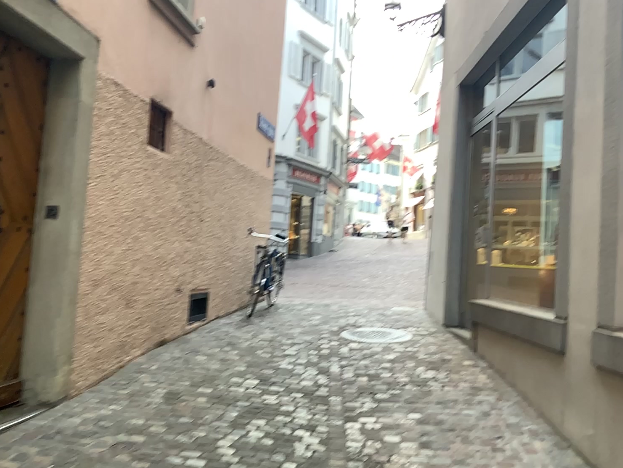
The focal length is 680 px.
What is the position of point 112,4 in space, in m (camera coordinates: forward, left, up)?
(4.52, 1.36, 1.57)

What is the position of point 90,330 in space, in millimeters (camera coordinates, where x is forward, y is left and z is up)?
(4470, 1472, -642)

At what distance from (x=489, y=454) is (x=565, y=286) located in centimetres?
106

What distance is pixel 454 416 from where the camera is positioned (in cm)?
430

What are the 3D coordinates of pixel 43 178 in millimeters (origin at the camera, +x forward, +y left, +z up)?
(4051, 1635, 338)

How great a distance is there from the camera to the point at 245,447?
3.60 meters

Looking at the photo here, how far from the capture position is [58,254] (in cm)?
408

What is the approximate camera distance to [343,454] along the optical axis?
3.62m

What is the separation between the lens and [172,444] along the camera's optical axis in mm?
3545

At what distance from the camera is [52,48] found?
4.02m

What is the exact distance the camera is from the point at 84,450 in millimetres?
3352

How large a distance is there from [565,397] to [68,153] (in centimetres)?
327

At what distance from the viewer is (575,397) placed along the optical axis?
145 inches

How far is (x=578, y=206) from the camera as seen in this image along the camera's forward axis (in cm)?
373
